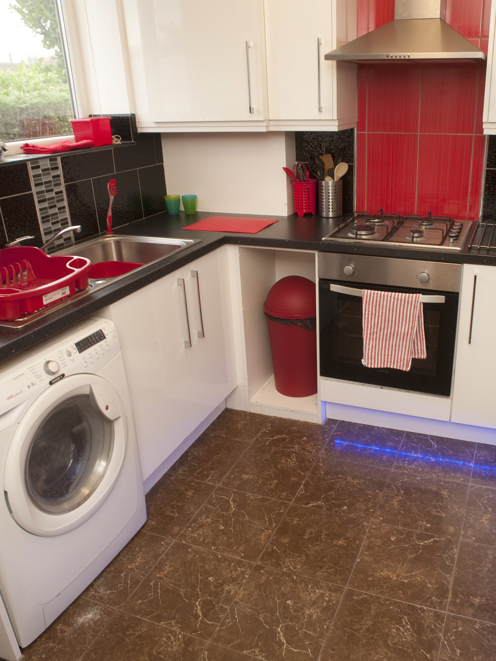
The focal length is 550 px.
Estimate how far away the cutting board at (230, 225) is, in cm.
267.5
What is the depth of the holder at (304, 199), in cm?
289.8
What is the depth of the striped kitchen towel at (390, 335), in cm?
232.2
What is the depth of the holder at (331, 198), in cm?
285.0
